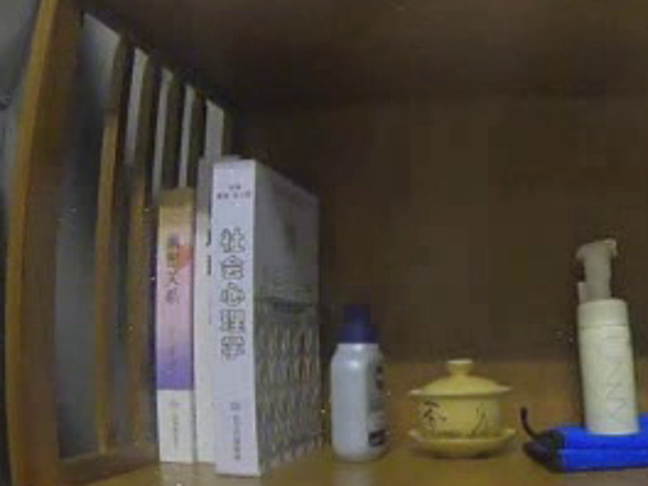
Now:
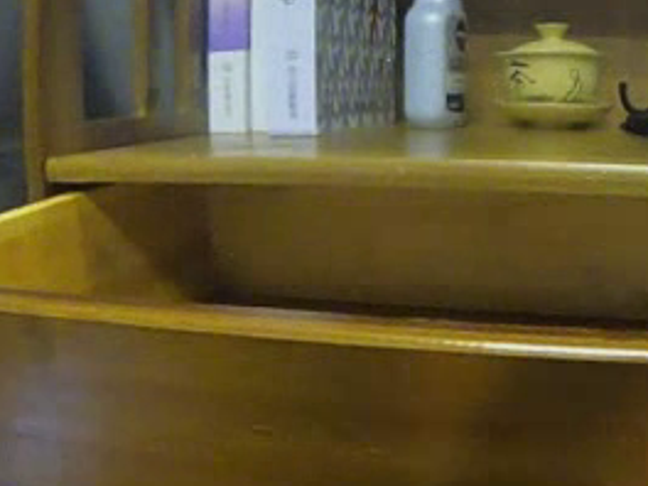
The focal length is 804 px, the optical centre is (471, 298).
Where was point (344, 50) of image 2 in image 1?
[279, 395]
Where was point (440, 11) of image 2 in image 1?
[361, 357]
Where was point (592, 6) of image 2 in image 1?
[496, 323]
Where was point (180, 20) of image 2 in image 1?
[132, 356]
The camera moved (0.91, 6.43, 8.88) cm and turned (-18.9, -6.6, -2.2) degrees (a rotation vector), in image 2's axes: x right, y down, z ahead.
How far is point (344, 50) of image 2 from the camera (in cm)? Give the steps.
Same point in image 1: (279, 395)
Lens distortion: too large to triangulate
Depth ~ 50.4 cm
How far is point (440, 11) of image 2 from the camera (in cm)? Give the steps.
Same point in image 1: (361, 357)
Lens distortion: too large to triangulate
Depth ~ 50.6 cm
